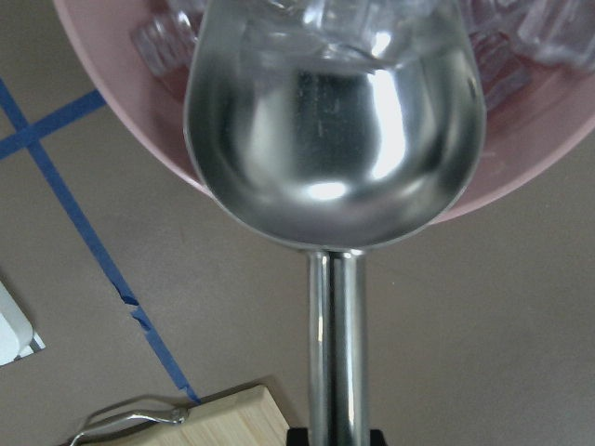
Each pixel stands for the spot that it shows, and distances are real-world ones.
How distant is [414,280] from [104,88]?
20.1cm

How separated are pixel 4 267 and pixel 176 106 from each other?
0.662ft

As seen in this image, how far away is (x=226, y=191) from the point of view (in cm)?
14.1

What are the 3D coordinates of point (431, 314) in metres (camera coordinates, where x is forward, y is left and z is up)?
(0.275, -0.085, -0.059)

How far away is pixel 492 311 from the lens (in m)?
0.27

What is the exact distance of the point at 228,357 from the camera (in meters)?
0.30

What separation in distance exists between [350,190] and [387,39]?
56 mm

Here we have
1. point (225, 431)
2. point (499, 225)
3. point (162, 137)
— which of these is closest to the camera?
point (162, 137)

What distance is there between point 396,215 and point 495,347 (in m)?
0.19

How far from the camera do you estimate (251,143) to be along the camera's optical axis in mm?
140

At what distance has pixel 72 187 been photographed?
26.8cm

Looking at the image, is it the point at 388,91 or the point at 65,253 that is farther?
the point at 65,253

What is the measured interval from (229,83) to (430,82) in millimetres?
68

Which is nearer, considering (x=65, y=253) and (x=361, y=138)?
(x=361, y=138)

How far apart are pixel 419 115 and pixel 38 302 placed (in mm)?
286

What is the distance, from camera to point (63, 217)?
0.28 meters

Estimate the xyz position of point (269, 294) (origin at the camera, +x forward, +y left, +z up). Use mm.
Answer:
(280, 19, -47)

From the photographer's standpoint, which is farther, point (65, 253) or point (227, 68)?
point (65, 253)

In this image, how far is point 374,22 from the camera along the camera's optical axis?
150 millimetres

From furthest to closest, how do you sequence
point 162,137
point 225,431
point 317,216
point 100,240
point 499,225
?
point 225,431, point 100,240, point 499,225, point 162,137, point 317,216

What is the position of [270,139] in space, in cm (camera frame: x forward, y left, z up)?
(13.9, 0.9, 2.6)

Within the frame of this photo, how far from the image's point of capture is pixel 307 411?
31.4 cm

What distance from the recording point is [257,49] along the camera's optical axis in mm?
147
